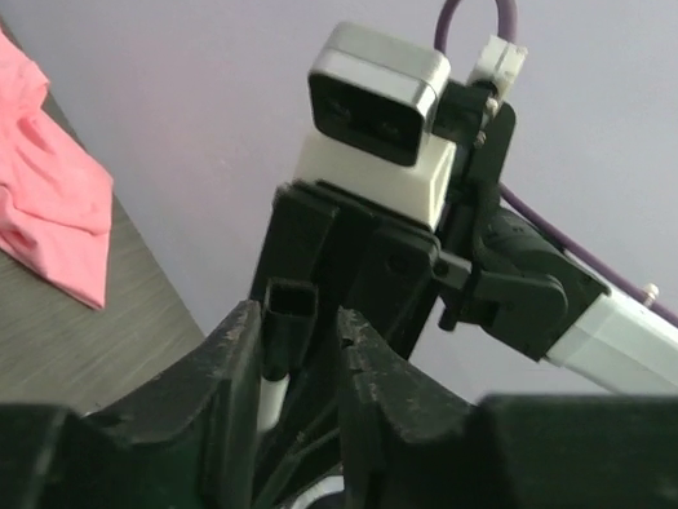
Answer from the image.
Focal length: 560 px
Prompt: What is the true 3D distance from the spot at (220, 41) to the spot at (422, 283) (mm)?
Response: Close to 558 mm.

Prompt: Distance between the spot at (541, 105) and the spot at (674, 172) please
Give it in mm.
Response: It's about 172 mm.

Prompt: checking depth order, the spot at (422, 283) or the spot at (541, 105) nearer the camera?
Response: the spot at (422, 283)

Prompt: What depth does the camera see the spot at (25, 311) at (mm)?
Response: It's 407 mm away.

Prompt: Which is the more faraway one, the spot at (220, 41) or the spot at (665, 380)?
Response: It would be the spot at (220, 41).

Prompt: Tell me the distance from the viewpoint to the spot at (674, 172). Give it in mm.
Response: That's 663 mm.

